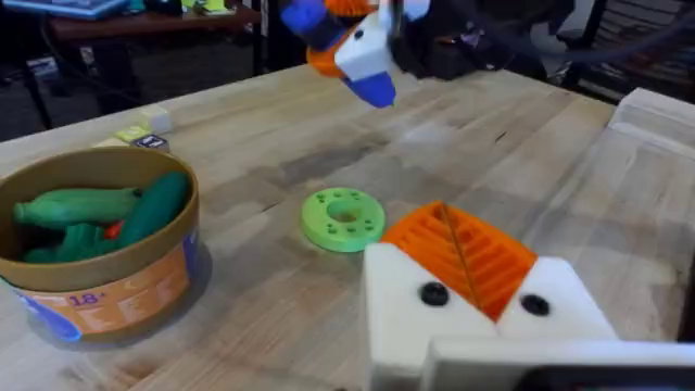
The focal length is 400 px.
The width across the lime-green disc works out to 0.088m.
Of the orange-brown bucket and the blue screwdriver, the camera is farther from the blue screwdriver.
